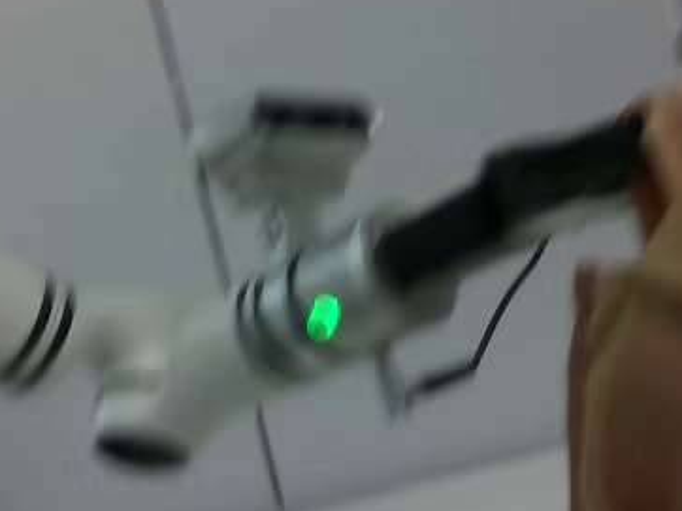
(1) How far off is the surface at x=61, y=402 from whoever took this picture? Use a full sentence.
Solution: Seen from the camera, the surface at x=61, y=402 lies at a depth of 86.2cm.
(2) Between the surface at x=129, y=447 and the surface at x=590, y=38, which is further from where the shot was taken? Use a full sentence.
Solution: Of the surface at x=590, y=38 and the surface at x=129, y=447, the camera is farther from the surface at x=590, y=38.
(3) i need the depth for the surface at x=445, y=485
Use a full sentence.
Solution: From where the picture was taken, the surface at x=445, y=485 is about 93.0cm away.
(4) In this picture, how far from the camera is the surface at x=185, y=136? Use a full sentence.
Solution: The range from the camera to the surface at x=185, y=136 is 87.1cm.
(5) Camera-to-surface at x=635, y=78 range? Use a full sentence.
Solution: The depth at the surface at x=635, y=78 is 95.2cm.
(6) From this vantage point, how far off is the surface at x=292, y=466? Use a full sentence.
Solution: The range from the camera to the surface at x=292, y=466 is 91.6cm.
